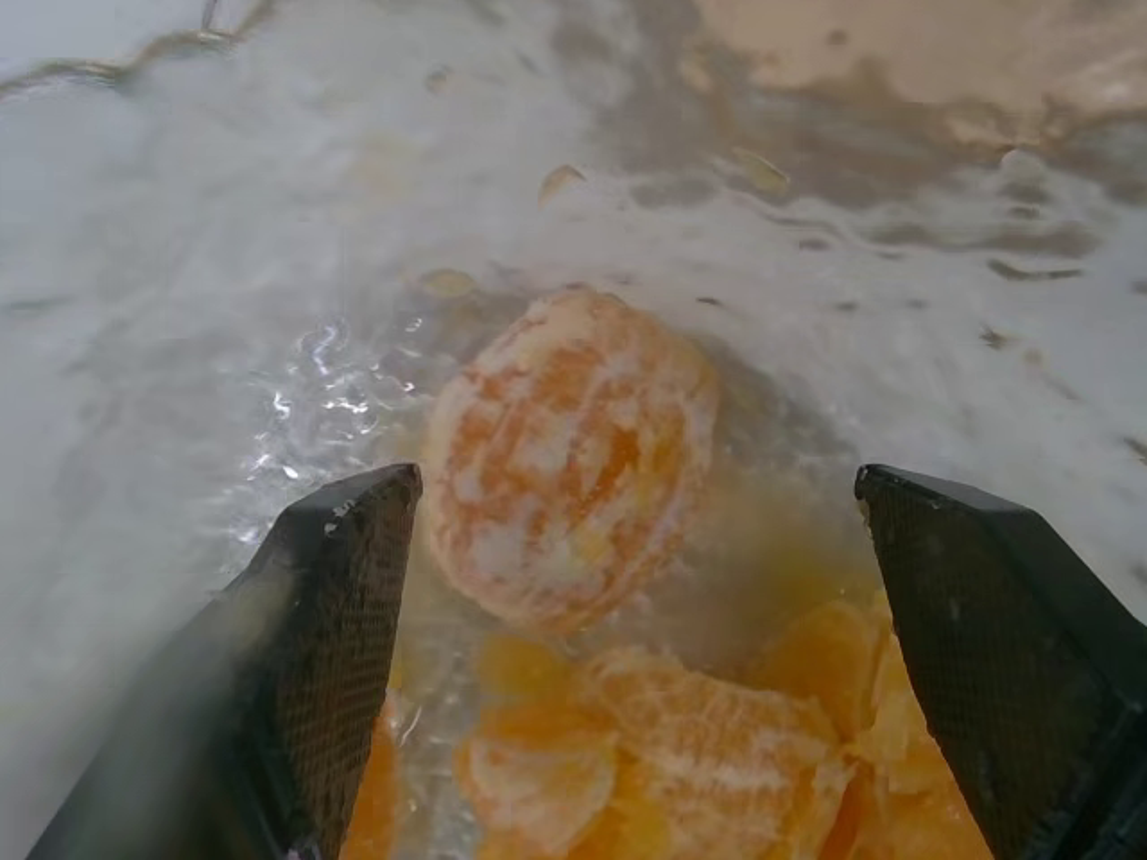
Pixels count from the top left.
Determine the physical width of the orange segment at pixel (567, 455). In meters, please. about 0.043 m
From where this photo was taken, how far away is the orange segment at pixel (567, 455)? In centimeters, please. about 10.1 cm
